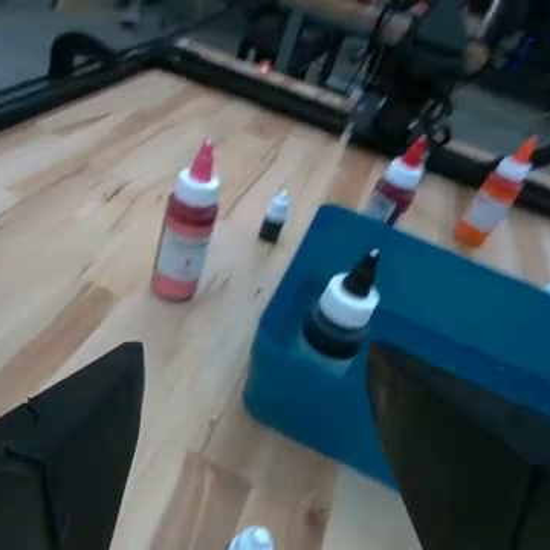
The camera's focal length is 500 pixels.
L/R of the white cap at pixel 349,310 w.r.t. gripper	right
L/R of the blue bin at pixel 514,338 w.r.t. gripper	right
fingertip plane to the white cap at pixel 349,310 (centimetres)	14
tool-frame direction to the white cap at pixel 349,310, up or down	down
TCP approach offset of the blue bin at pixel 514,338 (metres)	0.26
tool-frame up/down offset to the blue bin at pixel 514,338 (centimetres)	12 down
